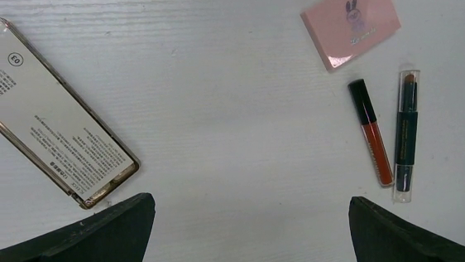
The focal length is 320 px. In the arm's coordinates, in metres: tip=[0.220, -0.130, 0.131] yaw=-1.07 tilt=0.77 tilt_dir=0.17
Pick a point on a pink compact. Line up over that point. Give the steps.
Pink compact: pixel (353, 20)
Going straight down, the gripper lands at: (211, 161)
Error right in the image: about 0.114 m
Error up in the image: about 0.113 m
Image right, in the arm's axes = (cos(yaw), sin(yaw)) = (cos(-1.07), sin(-1.07)) = (0.480, -0.877)
Image up, in the arm's axes = (-sin(yaw), cos(yaw)) = (0.877, 0.480)
Move = error right * image right + error up * image up = 0.114 * (0.480, -0.877) + 0.113 * (0.877, 0.480) = (0.154, -0.046) m
Target = tip + move = (0.220, -0.130) + (0.154, -0.046) = (0.374, -0.176) m
Distance to move = sqrt(0.154^2 + (-0.046)^2) = 0.161 m
Lined up before the move (within 0.02 m)? 0.161 >= 0.02, so no
